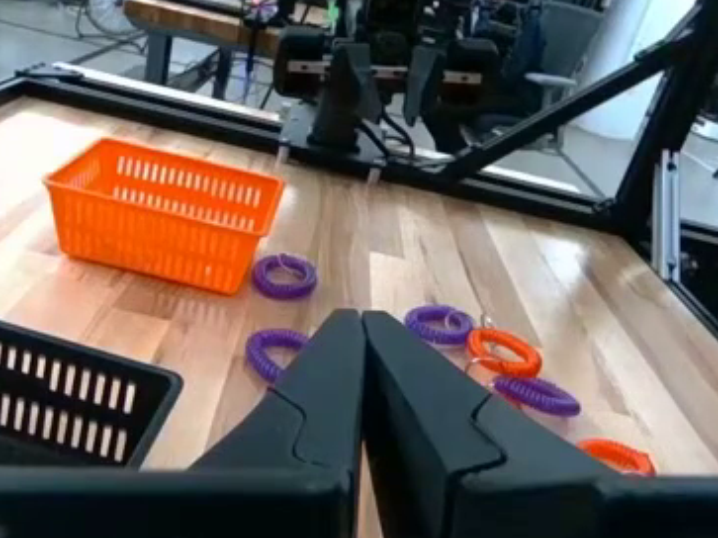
> From the wrist camera's view, which side of the orange-red keychain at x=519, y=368 faces away from the gripper: left or right?
right
> Camera's-eye view: which sideways move, right or left, would carry the gripper clear of the orange-red keychain?
left
